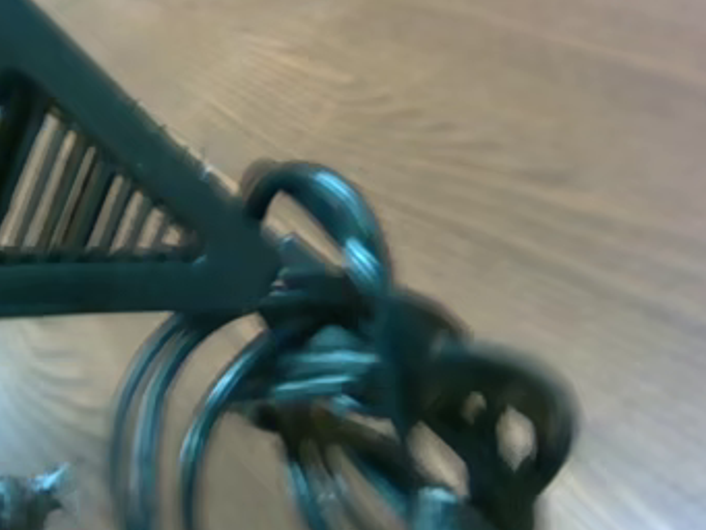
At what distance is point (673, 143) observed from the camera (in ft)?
1.28

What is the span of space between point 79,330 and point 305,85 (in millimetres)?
253

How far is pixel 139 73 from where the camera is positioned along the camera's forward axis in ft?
2.04

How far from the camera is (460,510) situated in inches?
3.33

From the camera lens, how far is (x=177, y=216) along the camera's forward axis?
126 millimetres

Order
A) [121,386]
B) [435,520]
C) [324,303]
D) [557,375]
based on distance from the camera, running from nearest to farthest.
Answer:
[435,520] < [324,303] < [557,375] < [121,386]

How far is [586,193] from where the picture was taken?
0.39m

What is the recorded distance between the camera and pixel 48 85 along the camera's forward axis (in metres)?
0.11

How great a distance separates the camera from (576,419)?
313 millimetres

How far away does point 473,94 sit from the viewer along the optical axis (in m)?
0.46

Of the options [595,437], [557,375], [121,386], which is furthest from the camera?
[121,386]

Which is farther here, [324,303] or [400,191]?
[400,191]

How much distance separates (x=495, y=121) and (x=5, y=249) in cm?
36.9

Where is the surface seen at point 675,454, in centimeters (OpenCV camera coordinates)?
(12.8, 7.6, 29.5)

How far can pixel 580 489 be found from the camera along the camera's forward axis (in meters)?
0.29

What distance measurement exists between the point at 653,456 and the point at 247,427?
0.608ft

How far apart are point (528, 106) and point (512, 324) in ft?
0.52

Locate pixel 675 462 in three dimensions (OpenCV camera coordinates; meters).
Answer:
(0.127, 0.079, 0.293)

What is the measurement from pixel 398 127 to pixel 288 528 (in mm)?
270

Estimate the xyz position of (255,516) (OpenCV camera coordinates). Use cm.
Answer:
(-4.8, 12.2, 32.2)

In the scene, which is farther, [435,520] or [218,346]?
[218,346]

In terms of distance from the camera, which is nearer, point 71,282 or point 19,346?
point 71,282

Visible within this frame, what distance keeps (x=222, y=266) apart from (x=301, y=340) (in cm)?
2.4
